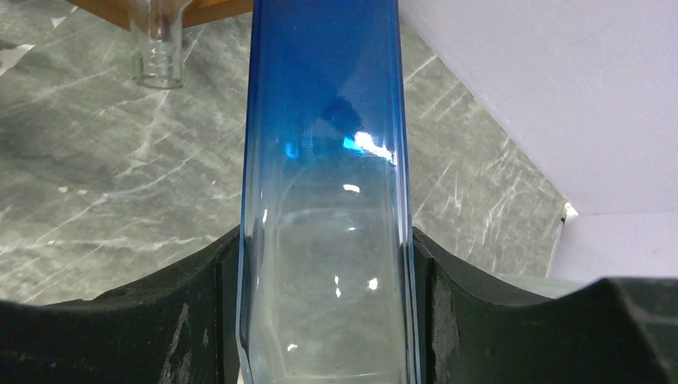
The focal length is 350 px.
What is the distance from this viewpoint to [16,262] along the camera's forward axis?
0.711 ft

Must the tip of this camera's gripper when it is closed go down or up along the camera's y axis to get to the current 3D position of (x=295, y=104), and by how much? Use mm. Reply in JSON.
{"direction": "up", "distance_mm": 53}

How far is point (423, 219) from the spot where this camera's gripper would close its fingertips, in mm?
261

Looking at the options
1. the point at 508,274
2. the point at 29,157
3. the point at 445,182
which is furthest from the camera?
the point at 508,274

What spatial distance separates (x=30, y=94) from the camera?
228 millimetres

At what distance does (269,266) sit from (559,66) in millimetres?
400

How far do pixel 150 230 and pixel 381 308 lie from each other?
207 millimetres

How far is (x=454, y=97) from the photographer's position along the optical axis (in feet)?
1.438

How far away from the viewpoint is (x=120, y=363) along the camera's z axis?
59 mm

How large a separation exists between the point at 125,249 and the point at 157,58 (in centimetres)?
14.4

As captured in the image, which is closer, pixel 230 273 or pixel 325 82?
pixel 230 273

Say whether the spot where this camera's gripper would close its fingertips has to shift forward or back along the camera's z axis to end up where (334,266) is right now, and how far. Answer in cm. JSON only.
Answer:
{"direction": "back", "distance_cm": 2.5}

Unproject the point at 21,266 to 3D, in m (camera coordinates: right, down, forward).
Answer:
(-0.206, 0.048, 0.218)

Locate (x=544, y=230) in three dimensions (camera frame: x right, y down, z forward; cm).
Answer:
(29.5, 5.9, 51.1)

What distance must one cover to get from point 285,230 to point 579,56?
386mm

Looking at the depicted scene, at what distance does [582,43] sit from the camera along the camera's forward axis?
13.66 inches

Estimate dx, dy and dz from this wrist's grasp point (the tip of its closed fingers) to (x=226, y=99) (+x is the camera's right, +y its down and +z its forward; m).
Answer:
(-0.095, -0.096, 0.144)

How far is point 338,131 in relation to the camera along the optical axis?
5.37 inches

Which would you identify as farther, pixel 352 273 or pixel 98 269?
pixel 98 269

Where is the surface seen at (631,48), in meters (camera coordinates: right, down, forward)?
(0.276, -0.137, 0.331)

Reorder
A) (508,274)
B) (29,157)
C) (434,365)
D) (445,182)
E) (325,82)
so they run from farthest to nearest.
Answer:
(508,274)
(445,182)
(29,157)
(325,82)
(434,365)

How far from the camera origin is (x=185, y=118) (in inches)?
10.84

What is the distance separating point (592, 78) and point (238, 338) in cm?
43.2

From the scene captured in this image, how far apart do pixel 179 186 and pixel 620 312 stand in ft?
0.925

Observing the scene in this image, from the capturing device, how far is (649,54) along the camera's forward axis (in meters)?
0.329

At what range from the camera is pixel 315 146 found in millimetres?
134
